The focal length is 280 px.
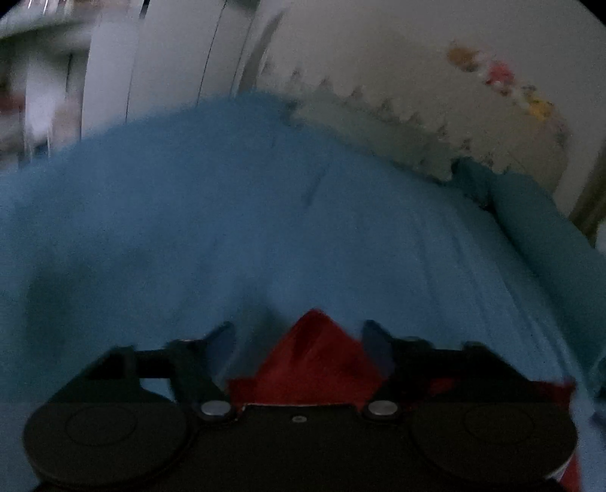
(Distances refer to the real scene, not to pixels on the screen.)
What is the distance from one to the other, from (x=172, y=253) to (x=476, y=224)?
31.38 inches

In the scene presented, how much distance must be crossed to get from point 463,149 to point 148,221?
1.432 meters

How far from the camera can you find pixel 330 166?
62.8cm

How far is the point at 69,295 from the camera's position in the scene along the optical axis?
18.2 centimetres

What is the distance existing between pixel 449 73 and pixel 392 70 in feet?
0.988

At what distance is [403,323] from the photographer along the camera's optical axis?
0.979 ft

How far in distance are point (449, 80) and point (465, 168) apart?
1.577 ft

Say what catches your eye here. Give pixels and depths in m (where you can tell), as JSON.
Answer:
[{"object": "red garment", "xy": [314, 360]}, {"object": "pale headboard", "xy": [391, 66], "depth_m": 1.068}, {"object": "blue bedsheet", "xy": [227, 227], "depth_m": 0.328}, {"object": "white wardrobe", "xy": [171, 57], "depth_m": 0.713}]

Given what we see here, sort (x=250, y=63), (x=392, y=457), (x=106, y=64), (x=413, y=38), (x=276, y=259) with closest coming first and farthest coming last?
1. (x=392, y=457)
2. (x=276, y=259)
3. (x=106, y=64)
4. (x=413, y=38)
5. (x=250, y=63)

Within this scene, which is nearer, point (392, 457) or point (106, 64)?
point (392, 457)

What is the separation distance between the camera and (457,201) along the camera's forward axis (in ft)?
2.729

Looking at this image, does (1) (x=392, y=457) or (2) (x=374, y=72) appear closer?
(1) (x=392, y=457)

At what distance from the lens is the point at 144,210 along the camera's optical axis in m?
0.299

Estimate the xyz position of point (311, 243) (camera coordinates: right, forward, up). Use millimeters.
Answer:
(11, 360, 26)

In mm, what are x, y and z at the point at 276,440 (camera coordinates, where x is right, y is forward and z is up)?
(-6, 52, -38)

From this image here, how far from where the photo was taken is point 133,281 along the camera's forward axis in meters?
0.223

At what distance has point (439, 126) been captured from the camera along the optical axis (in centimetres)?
114.7

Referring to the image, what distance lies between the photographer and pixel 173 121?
53.4 centimetres
